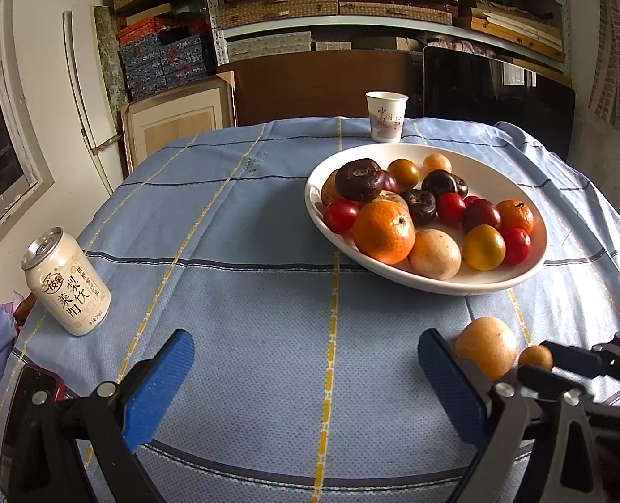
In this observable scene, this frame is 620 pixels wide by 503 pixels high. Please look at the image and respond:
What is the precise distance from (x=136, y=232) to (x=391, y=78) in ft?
3.966

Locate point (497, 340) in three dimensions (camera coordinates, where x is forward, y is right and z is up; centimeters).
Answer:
(13.4, 11.5, -5.4)

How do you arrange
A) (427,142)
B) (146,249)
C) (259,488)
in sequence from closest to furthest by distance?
(259,488), (146,249), (427,142)

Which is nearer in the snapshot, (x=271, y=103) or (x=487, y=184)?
(x=487, y=184)

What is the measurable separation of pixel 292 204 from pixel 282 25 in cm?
114.0

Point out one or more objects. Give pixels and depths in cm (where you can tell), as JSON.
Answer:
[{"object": "small brown fruit", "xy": [536, 357]}, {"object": "dark phone", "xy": [25, 404]}, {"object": "paper cup", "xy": [386, 116], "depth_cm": 40.6}, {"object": "white bowl", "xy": [537, 247], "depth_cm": 18.9}, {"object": "large pale tan fruit", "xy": [488, 347], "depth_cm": 13.4}, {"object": "drink can", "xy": [66, 280]}]

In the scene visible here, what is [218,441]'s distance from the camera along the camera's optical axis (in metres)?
0.131

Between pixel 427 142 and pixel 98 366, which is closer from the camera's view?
pixel 98 366

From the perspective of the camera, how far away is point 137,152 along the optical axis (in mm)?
1186

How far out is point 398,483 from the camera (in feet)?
0.345

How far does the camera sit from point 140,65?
103.4 centimetres

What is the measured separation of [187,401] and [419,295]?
188mm

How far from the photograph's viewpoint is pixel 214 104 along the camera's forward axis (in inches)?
42.98

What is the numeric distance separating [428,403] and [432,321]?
0.063 meters

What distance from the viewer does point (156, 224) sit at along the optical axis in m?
0.304

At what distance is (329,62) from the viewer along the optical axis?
40.13 inches

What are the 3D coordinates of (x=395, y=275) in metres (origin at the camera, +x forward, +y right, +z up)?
(0.176, 0.057, -0.016)

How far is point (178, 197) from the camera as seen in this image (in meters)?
0.349
